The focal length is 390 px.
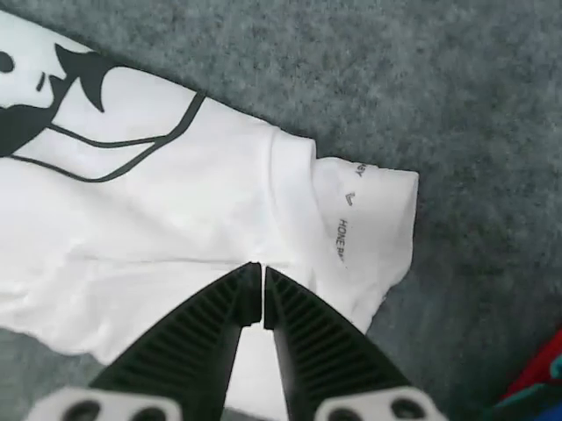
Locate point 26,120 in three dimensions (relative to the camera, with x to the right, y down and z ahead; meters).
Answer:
(-0.119, -0.041, 0.180)

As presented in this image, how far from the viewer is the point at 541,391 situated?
0.180 m

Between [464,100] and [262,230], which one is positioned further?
[464,100]

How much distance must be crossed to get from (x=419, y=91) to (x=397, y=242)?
7.9 centimetres

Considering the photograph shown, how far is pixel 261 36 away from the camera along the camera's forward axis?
193 millimetres

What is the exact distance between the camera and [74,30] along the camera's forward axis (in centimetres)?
18.5

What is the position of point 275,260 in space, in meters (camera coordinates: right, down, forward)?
(-0.007, 0.023, 0.181)

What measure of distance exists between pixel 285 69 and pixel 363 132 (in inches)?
1.95

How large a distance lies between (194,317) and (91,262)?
0.101 meters

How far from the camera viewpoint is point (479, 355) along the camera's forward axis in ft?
0.705

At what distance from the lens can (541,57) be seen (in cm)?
20.8

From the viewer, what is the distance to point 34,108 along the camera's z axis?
0.590ft

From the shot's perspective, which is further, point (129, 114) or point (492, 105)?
point (492, 105)

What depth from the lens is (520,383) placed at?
21.2 centimetres

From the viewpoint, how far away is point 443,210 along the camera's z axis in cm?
20.8

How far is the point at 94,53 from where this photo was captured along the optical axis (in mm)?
183

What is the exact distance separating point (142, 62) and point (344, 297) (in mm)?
146

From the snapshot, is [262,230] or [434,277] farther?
[434,277]

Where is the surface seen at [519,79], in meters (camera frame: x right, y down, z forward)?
(0.120, -0.069, 0.207)

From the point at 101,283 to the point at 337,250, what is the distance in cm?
10.8

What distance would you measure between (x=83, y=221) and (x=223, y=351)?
4.58 inches
